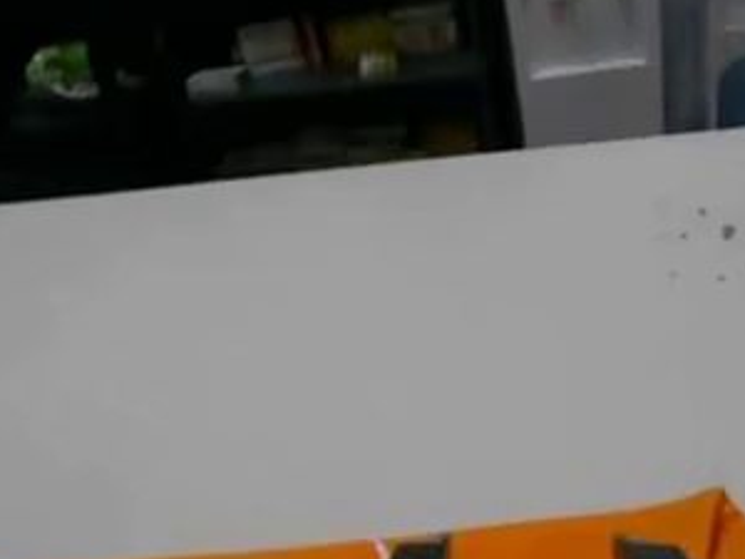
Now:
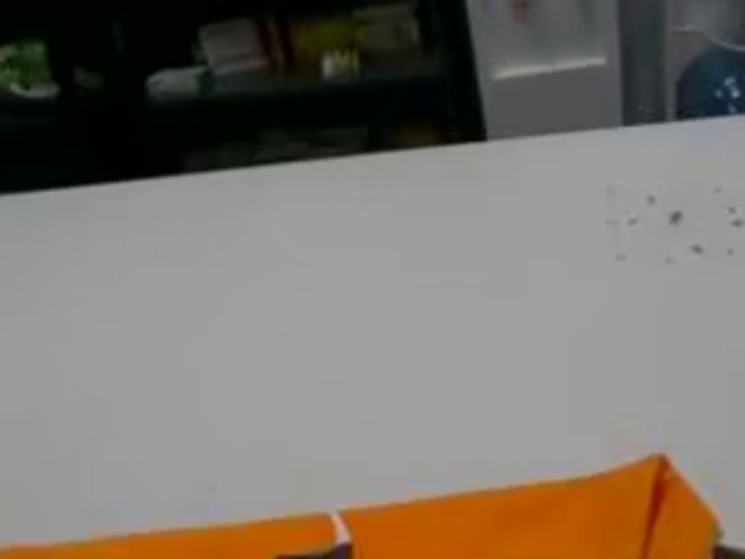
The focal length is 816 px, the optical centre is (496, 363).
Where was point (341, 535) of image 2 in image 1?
out of view
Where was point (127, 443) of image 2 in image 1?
[168, 460]
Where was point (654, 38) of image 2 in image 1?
[695, 38]
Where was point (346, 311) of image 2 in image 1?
[389, 326]
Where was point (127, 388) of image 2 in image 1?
[168, 403]
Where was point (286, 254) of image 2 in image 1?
[328, 265]
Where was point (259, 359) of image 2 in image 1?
[300, 374]
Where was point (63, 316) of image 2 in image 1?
[104, 326]
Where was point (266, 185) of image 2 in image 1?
[307, 192]
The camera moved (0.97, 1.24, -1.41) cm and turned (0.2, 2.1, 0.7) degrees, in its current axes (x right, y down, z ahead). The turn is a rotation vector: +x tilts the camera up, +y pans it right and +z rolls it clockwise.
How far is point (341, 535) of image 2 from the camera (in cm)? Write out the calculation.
Same point in image 1: out of view, so can't triangulate
Estimated depth ≈ 38.1 cm
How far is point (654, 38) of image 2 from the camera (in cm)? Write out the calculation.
Same point in image 1: (695, 38)
Lens distortion: small
Without the rotation = (695, 38) rotated by (-0.2, -2.1, -0.7) degrees = (659, 42)
Disparity in x = 659 − 654 = 5 px, too small to triangulate
Estimated depth ≈ 180.9 cm
